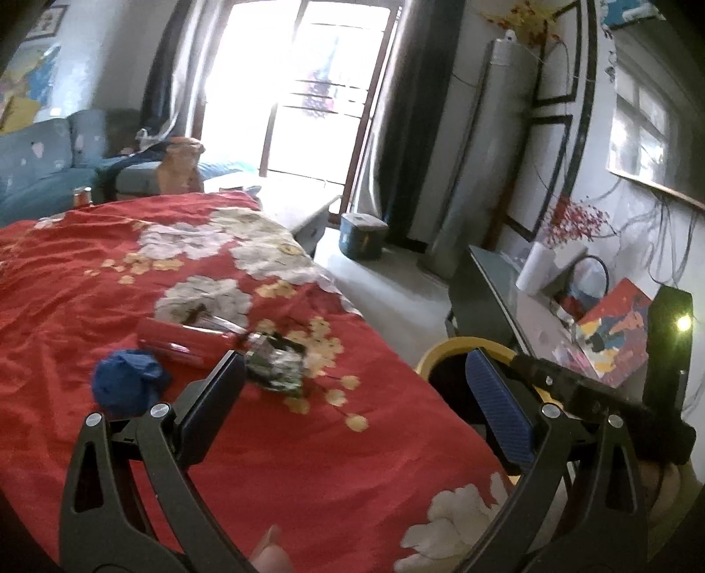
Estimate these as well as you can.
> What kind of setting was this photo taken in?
It was taken in a room of a home, with a sofa and a bright window or glass door.
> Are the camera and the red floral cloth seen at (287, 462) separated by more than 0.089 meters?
Yep
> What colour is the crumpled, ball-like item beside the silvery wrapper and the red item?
The crumpled item is blue.
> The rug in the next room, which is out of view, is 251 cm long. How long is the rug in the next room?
251 cm
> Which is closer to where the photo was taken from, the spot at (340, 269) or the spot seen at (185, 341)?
Pretty sure it's the spot seen at (185, 341).
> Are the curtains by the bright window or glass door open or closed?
Open, pulled to the sides
